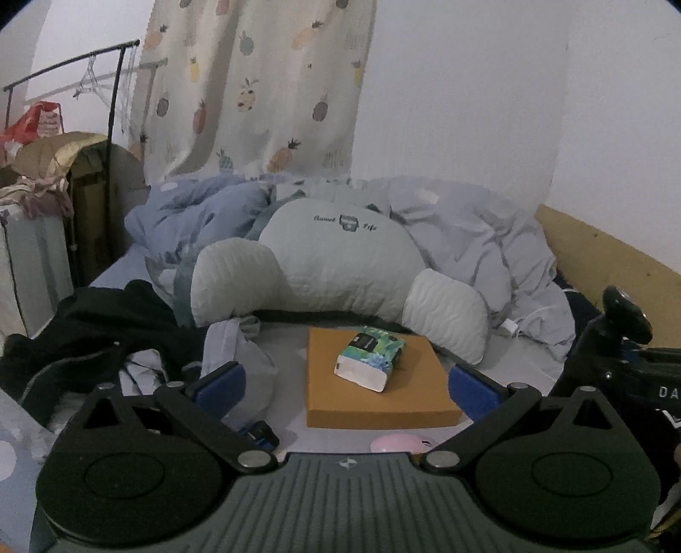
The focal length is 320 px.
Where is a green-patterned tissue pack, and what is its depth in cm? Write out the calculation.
Position in the image: (370, 357)
Endpoints: (346, 346), (393, 368)
Span in pixels = √((393 − 346)² + (368 − 346)²) = 52 px
Actual span ≈ 9.4 cm
Depth = focal length × actual span / span in pixels = 320 × 9.4 / 52 = 57.8 cm
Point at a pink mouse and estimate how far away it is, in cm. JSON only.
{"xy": [402, 444], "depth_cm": 46.3}
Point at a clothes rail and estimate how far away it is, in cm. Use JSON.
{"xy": [113, 112], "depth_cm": 87.4}
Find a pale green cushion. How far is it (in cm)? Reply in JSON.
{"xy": [340, 263], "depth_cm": 70.7}
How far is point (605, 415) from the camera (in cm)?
6.5
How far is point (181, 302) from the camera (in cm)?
51.2
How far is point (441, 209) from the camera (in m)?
1.056
